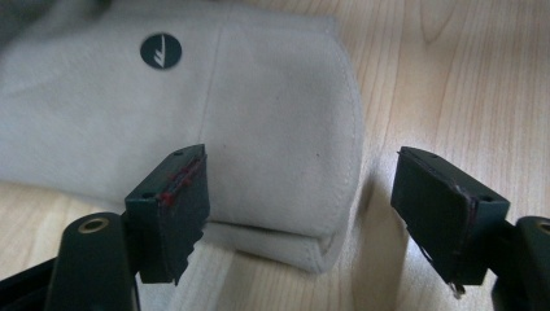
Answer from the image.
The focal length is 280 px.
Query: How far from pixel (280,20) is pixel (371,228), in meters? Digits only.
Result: 0.093
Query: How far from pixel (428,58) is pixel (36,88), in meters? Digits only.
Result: 0.172
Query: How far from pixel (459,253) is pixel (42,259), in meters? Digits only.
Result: 0.143
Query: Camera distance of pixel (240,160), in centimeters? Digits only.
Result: 9.9
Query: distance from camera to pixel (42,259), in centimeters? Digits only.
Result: 11.0
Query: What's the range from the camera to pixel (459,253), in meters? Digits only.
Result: 0.065
